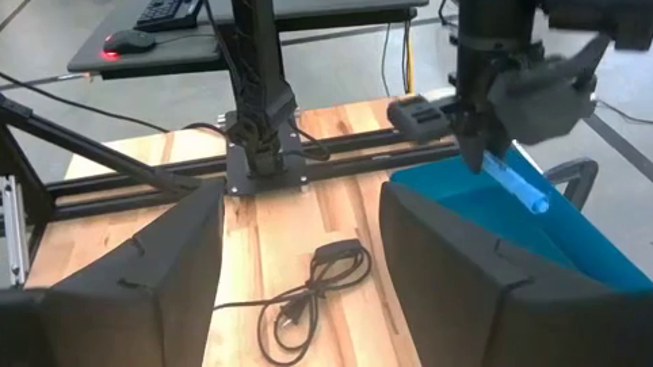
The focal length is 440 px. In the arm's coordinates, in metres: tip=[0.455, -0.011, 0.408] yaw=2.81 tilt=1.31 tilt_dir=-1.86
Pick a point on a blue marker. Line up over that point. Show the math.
Blue marker: pixel (533, 198)
Spot straight below the gripper: below the image
Error right in the image ≈ 0.200 m
Error up in the image ≈ 0.199 m
Image right, in the arm's axes = (cos(yaw), sin(yaw)) = (cos(2.81), sin(2.81)) = (-0.946, 0.326)
Image up, in the arm's axes = (-sin(yaw), cos(yaw)) = (-0.326, -0.946)
Move = error right * image right + error up * image up = 0.200 * (-0.946, 0.326) + 0.199 * (-0.326, -0.946) = (-0.254, -0.123) m
Target = tip + move = (0.455, -0.011) + (-0.254, -0.123) = (0.201, -0.134) m
Distance to move = sqrt((-0.254)^2 + (-0.123)^2) = 0.282 m
Lined up before the move (within 0.02 m)? 0.282 >= 0.02, so no
